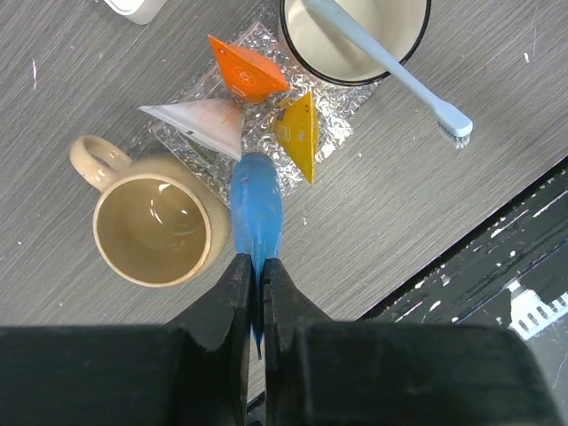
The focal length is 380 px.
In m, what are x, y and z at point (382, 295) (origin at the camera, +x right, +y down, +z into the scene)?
(0.098, 0.083, 0.390)

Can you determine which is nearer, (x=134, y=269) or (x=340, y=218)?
(x=134, y=269)

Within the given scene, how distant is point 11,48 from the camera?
31.1 centimetres

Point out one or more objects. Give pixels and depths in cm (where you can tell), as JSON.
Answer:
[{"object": "clear tray", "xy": [340, 99]}, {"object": "blue toothpaste tube", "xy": [256, 209], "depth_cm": 15.0}, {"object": "pale blue toothbrush", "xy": [391, 67], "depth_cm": 22.8}]

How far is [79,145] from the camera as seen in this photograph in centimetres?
26.7

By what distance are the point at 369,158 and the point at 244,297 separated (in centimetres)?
27.9

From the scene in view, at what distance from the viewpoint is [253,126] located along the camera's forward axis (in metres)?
0.253

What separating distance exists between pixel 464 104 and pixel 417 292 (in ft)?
0.597

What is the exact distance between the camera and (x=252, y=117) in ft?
0.821

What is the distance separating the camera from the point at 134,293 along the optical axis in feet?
1.238

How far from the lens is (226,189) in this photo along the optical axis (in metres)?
0.274

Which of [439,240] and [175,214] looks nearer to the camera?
[175,214]

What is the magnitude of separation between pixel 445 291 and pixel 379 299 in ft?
0.215

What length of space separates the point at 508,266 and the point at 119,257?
0.360 metres

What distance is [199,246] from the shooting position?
307mm

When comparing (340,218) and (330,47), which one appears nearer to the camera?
(330,47)

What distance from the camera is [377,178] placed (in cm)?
35.8

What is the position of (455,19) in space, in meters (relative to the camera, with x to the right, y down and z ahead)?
(0.142, -0.160, 0.324)
